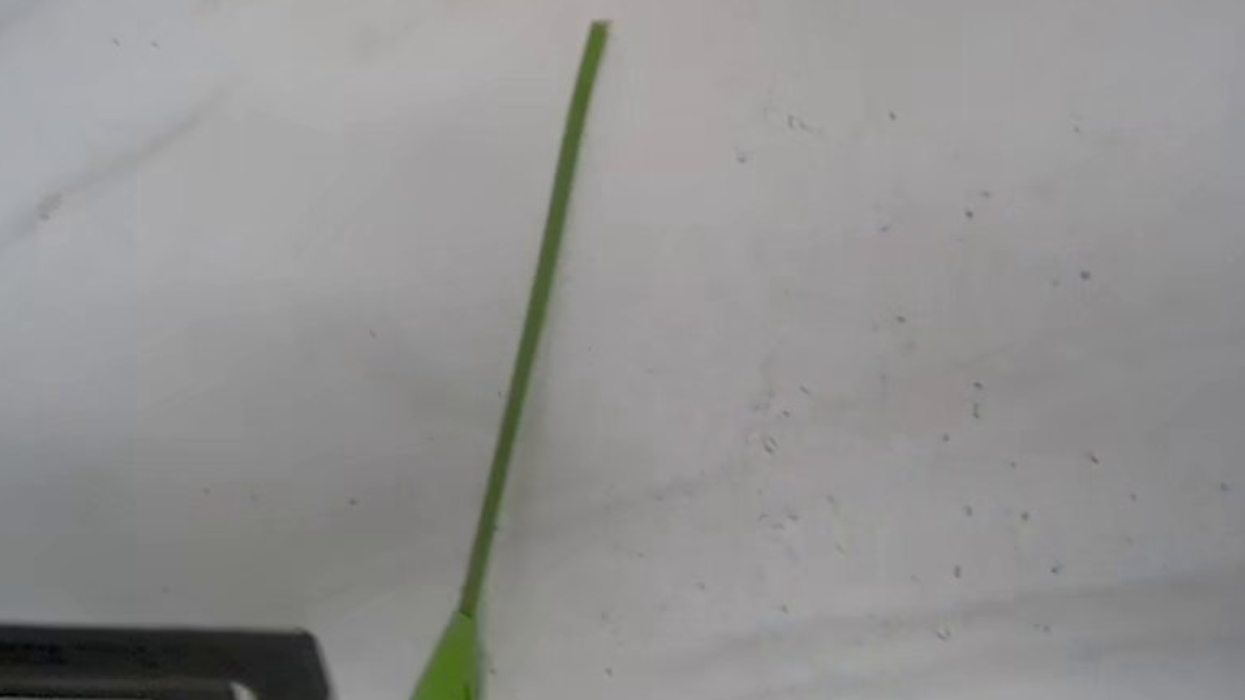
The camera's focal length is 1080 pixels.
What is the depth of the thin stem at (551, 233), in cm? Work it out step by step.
Actual span: about 17.8 cm
Edge pixels: (468, 614), (598, 22)
Apparent span = sqrt((598 - 468)^2 + (614 - 22)^2) = 606 px
Distance from the camera = focal length * actual span / apparent span = 1080 * 17.8 / 606 = 31.7 cm
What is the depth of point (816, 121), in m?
0.297
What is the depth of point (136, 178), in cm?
45.9
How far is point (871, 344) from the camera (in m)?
0.274
